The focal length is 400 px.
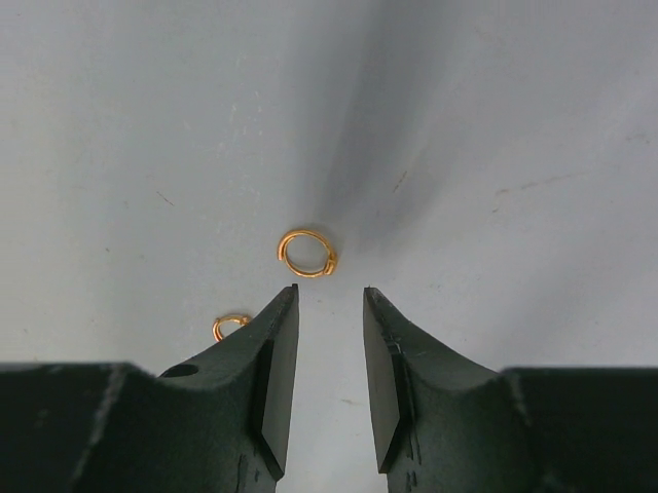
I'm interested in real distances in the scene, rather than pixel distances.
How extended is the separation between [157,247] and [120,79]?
0.07 meters

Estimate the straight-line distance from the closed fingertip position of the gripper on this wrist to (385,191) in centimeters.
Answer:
4.4

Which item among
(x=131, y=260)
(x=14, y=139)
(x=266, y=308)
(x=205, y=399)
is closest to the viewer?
(x=205, y=399)

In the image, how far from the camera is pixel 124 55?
0.13 meters

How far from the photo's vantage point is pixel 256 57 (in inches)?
5.04

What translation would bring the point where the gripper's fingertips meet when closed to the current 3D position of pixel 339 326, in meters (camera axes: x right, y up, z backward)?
(0.004, -0.019, -0.037)

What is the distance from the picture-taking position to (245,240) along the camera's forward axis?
0.538 feet

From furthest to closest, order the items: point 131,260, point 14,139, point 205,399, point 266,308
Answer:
point 131,260 → point 14,139 → point 266,308 → point 205,399

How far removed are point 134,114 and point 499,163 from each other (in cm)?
13.0

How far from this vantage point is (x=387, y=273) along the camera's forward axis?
0.17 m

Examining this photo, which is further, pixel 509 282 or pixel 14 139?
pixel 509 282

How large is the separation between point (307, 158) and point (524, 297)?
0.11 metres

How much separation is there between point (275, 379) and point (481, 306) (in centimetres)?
12.1

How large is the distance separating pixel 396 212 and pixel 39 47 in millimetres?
132

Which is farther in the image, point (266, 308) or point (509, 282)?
point (509, 282)

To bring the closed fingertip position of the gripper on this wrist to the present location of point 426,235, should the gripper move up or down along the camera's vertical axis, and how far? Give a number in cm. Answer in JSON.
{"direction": "up", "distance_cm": 2.2}

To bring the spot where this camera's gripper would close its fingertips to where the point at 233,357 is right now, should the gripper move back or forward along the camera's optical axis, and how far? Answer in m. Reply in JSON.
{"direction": "back", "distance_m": 0.067}

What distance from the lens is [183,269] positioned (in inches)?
6.78

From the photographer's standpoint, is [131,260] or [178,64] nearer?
[178,64]

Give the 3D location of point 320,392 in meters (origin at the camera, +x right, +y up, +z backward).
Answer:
(-0.007, -0.076, -0.212)

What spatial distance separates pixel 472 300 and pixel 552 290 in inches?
1.36

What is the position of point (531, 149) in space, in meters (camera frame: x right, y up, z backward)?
(0.070, 0.035, -0.142)

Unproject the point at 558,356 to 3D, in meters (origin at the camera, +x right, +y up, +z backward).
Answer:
(0.110, -0.053, -0.195)

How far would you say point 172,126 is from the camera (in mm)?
140

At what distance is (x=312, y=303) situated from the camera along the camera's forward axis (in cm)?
18.1

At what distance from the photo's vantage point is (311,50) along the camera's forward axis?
0.13 m

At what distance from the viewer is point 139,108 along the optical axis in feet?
0.45
